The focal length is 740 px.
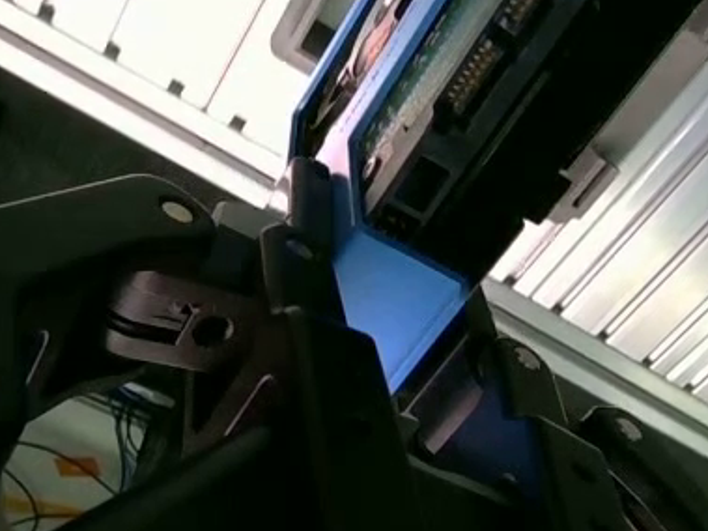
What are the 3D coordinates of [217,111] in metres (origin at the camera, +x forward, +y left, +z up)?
(0.428, 0.079, 0.089)

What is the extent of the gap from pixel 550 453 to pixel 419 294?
4.2cm

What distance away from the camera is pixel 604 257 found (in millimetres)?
474

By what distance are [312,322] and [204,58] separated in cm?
35.0

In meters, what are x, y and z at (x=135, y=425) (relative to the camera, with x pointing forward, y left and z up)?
(1.373, 0.416, -0.304)

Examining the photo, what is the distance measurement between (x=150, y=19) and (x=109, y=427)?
113.6cm

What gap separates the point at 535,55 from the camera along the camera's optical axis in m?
0.116

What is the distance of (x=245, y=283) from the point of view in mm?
115

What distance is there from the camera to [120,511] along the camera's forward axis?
6.7cm

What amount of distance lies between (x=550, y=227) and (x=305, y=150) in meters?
0.276

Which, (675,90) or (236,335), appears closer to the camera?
(236,335)

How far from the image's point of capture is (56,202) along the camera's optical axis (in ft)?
0.321

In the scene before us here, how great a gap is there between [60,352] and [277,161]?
355 millimetres

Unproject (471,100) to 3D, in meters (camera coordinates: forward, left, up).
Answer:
(0.122, -0.019, 0.027)

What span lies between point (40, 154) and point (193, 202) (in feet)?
4.274

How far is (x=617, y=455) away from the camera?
12.0 centimetres

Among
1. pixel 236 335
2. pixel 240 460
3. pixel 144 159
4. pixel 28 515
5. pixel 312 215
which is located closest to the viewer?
pixel 240 460

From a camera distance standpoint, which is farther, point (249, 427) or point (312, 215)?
point (312, 215)

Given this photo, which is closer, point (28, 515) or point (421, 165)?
point (421, 165)

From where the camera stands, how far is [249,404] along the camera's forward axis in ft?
0.317

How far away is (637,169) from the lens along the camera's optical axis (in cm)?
44.6

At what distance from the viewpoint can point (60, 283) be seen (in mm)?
89

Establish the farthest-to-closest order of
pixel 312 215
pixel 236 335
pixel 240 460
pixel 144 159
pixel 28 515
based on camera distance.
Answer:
1. pixel 28 515
2. pixel 144 159
3. pixel 312 215
4. pixel 236 335
5. pixel 240 460
